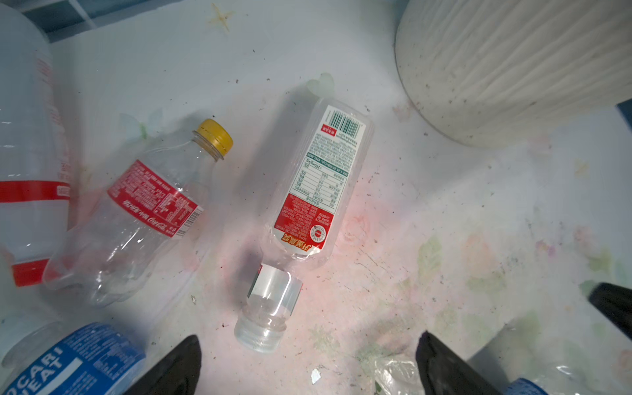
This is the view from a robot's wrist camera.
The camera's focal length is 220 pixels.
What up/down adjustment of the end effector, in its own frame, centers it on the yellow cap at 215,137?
up by 5.6 cm
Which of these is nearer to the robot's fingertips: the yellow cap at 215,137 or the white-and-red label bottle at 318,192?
the white-and-red label bottle
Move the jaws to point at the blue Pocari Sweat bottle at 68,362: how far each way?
left by 15.7 cm, then down by 5.8 cm
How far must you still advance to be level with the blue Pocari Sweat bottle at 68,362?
roughly 2.4 cm
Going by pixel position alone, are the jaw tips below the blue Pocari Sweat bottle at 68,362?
no
